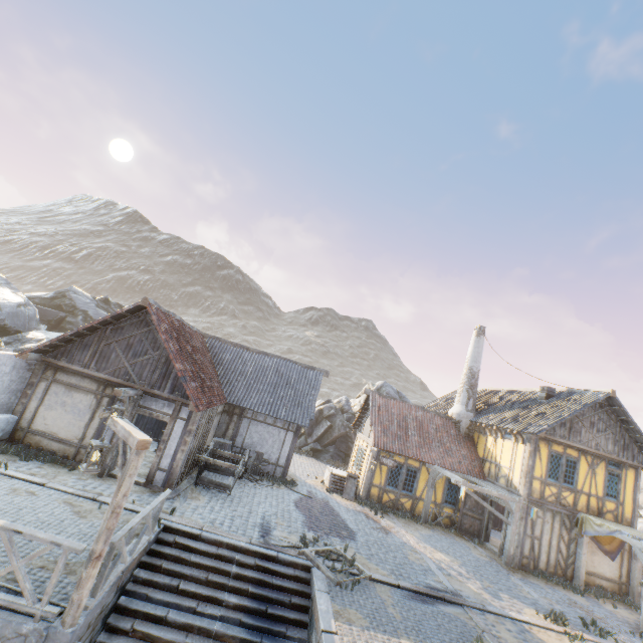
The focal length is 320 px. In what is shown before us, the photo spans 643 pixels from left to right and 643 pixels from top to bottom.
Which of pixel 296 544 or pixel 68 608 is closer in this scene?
pixel 68 608

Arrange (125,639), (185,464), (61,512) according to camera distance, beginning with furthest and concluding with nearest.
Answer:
1. (185,464)
2. (61,512)
3. (125,639)

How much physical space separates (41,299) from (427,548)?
33.4m

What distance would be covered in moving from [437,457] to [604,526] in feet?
23.1

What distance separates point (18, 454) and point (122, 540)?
734 cm

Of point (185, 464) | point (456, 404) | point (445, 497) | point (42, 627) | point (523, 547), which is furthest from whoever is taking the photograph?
point (456, 404)

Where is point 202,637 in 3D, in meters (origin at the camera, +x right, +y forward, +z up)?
(-2.70, 7.30, -7.18)

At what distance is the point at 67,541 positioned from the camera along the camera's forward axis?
5.35 meters

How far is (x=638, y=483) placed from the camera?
15.7 metres

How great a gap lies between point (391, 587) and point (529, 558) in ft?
30.2

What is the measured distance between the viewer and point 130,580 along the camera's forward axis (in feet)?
25.5

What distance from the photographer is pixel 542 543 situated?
1462 cm

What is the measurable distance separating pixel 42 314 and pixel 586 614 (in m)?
36.1

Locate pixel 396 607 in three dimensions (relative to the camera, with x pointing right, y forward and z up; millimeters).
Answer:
(1993, 8562, -7613)

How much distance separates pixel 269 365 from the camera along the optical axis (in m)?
18.5

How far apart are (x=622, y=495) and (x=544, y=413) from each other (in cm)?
502

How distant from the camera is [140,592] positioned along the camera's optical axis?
24.8ft

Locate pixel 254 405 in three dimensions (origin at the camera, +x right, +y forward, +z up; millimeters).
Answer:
(-3364, 16188, -4224)

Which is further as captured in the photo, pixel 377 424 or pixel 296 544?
pixel 377 424

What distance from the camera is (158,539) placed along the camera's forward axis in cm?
867

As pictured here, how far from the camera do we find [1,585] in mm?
5438

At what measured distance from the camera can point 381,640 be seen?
7.13 m

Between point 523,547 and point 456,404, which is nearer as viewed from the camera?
point 523,547
